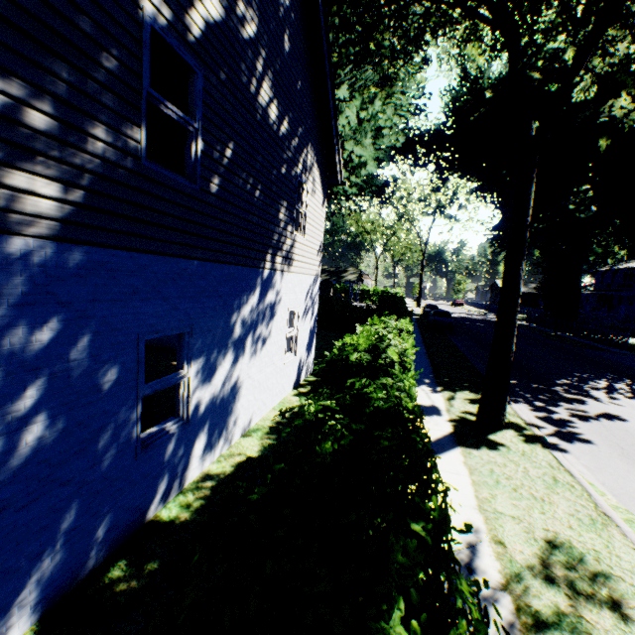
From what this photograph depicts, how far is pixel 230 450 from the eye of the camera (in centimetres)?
607

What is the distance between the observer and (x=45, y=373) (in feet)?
9.19

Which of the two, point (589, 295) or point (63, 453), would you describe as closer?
point (63, 453)

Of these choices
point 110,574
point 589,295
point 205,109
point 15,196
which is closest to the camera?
point 15,196

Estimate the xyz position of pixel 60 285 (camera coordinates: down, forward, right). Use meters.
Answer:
(-0.29, 2.84, -2.31)

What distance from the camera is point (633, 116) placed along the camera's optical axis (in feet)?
18.7

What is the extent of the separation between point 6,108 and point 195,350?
10.7 feet

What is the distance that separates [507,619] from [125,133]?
6344mm

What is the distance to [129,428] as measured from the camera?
3.77 metres

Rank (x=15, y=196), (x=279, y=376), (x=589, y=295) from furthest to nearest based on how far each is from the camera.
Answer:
(x=589, y=295)
(x=279, y=376)
(x=15, y=196)

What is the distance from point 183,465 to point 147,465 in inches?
32.2

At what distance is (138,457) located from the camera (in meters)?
3.94

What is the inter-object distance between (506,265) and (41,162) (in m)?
8.25

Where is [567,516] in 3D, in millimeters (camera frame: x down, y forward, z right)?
(3015, 4812, 3782)

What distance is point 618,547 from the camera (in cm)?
428

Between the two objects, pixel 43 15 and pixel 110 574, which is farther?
pixel 110 574

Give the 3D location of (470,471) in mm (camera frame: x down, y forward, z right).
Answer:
(2825, 5812, 2806)

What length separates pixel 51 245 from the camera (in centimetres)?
274

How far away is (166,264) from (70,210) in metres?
1.27

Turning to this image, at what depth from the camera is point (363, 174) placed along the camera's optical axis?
46.8 feet

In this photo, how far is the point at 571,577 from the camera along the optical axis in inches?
148

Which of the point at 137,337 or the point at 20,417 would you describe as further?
the point at 137,337

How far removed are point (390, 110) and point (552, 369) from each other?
1587cm
